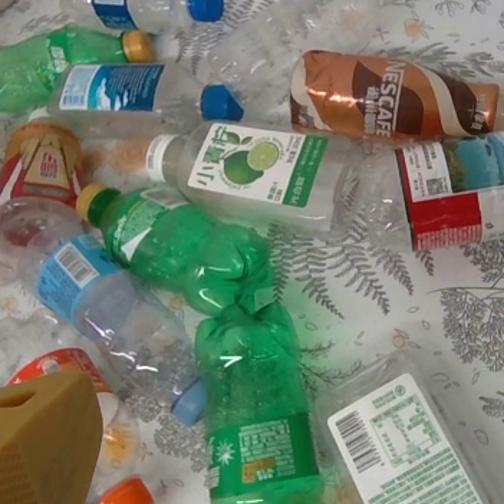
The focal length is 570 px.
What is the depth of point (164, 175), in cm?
41.3
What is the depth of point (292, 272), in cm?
39.0
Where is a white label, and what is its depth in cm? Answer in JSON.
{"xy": [415, 487], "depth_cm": 27.6}
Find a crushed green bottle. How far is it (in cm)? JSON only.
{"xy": [170, 243], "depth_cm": 36.0}
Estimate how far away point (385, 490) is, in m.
0.280
